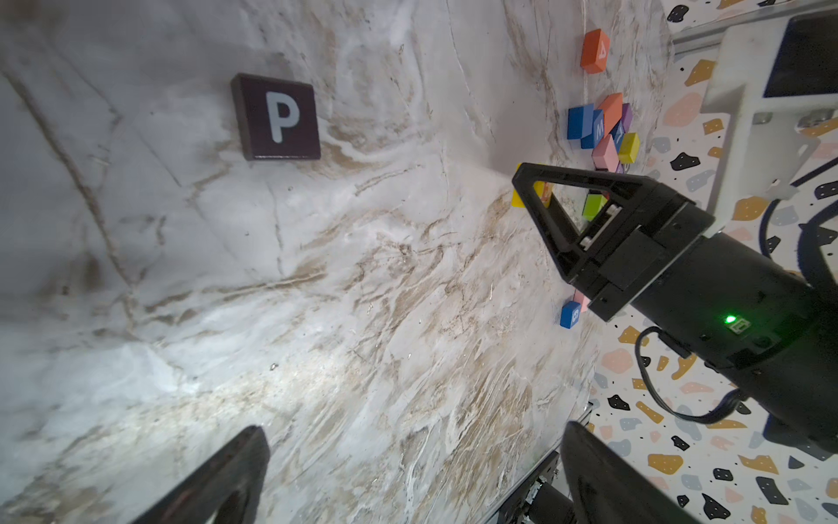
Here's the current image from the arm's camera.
how far forward must the claw go to be level with the block near (598, 44)
Answer:
30.0 cm
How far should the hand move laterally to line up with the block near (598, 44)?
Answer:
right 18.5 cm
